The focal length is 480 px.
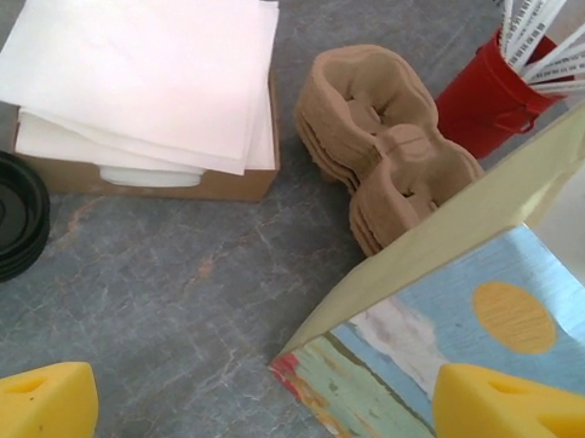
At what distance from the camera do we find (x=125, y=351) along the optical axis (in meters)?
0.349

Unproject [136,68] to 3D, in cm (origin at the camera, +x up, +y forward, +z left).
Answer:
(12.6, 38.7, 13.1)

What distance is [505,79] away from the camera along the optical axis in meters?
0.474

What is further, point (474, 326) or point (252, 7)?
point (252, 7)

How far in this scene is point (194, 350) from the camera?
0.367 meters

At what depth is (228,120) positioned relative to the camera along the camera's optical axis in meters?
0.399

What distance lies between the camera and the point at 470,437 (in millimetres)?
82

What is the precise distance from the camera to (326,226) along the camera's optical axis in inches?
17.99

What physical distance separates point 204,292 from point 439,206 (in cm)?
21.9

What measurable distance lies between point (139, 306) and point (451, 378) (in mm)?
317

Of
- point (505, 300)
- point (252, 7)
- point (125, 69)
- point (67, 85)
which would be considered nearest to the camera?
point (505, 300)

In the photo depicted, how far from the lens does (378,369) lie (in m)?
0.262

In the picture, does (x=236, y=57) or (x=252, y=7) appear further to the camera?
(x=252, y=7)

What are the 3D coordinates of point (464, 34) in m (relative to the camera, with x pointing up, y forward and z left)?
(0.257, 0.672, -0.238)

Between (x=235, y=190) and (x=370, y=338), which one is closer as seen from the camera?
(x=370, y=338)

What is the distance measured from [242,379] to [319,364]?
8.5 centimetres

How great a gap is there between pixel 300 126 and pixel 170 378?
0.243 m

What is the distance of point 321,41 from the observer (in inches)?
22.38

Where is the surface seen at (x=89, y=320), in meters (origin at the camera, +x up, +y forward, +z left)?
(-0.076, 0.349, 0.153)

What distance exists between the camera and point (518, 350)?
18.2cm

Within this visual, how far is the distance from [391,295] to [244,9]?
0.350m

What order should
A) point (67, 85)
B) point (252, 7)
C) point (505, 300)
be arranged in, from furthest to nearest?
point (252, 7) > point (67, 85) > point (505, 300)
